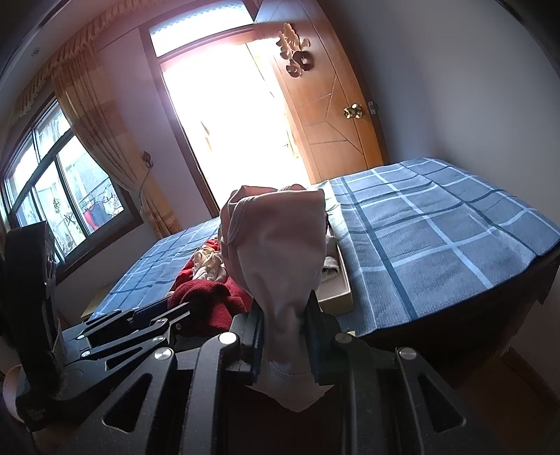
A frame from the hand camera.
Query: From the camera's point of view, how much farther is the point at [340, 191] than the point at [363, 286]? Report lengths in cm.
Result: around 31.8 cm
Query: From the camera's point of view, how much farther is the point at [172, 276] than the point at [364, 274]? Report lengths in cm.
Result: around 22.2 cm
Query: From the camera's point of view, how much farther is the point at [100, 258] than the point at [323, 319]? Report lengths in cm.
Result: around 124.1 cm
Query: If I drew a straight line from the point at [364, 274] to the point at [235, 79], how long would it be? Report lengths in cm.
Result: around 262.7 cm
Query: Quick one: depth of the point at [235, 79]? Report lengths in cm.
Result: around 193.5 cm
